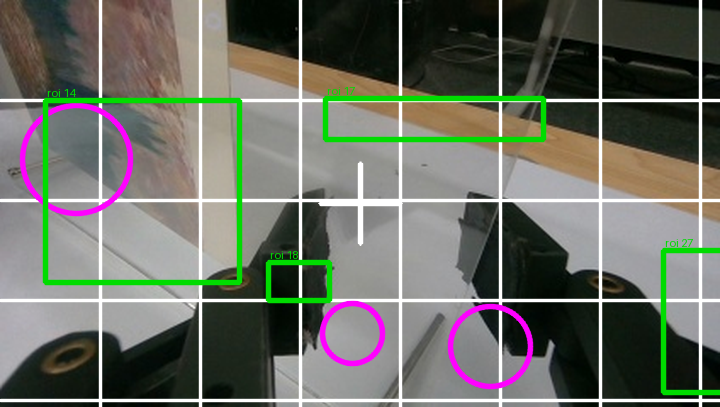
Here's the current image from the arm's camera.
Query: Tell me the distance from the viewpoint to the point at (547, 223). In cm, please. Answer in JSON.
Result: {"result_cm": 24.4}
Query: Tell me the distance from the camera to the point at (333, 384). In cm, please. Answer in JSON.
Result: {"result_cm": 17.8}
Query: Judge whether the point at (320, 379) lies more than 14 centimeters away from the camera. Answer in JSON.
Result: {"result": true}
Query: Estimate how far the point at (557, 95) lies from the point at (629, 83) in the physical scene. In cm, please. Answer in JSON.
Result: {"result_cm": 34.2}
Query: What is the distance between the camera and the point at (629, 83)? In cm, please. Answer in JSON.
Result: {"result_cm": 164.3}
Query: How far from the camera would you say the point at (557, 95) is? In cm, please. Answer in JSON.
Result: {"result_cm": 161.8}
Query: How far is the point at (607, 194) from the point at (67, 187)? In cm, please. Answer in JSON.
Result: {"result_cm": 40.9}
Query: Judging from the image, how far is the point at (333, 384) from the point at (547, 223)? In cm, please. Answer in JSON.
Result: {"result_cm": 17.0}
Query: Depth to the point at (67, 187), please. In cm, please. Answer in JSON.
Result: {"result_cm": 29.1}
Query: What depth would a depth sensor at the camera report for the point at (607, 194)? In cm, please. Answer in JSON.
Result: {"result_cm": 26.1}
